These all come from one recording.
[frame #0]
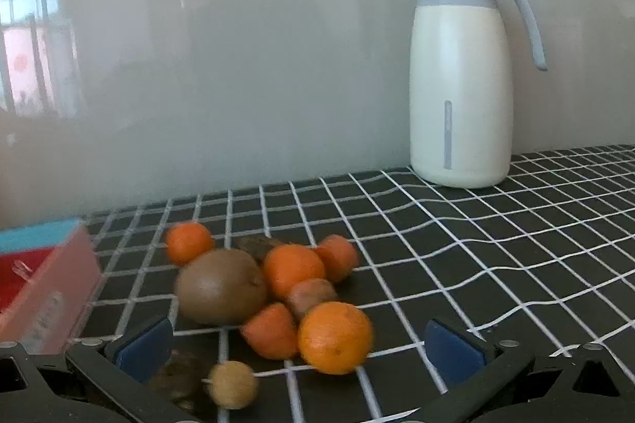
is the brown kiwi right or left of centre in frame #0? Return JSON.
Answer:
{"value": "left"}
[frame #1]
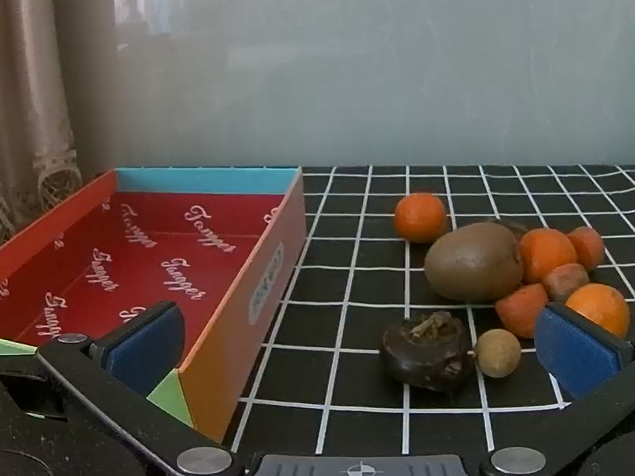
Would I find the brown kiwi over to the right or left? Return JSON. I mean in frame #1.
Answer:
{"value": "right"}
